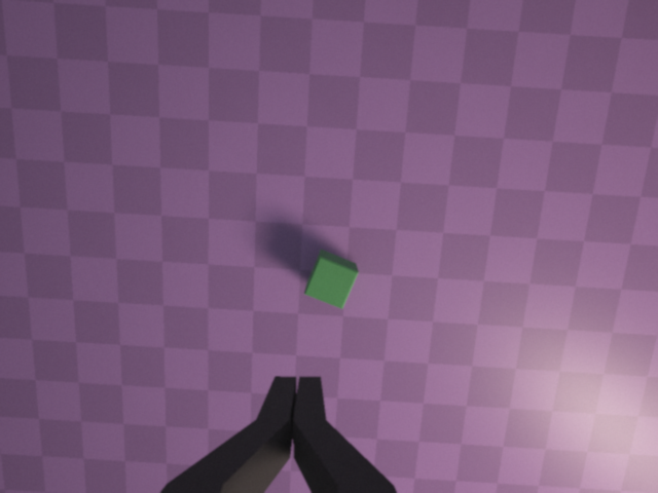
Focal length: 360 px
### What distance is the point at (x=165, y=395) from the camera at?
35.3 cm

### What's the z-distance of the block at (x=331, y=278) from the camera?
29.5 cm

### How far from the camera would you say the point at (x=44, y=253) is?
32.9 cm

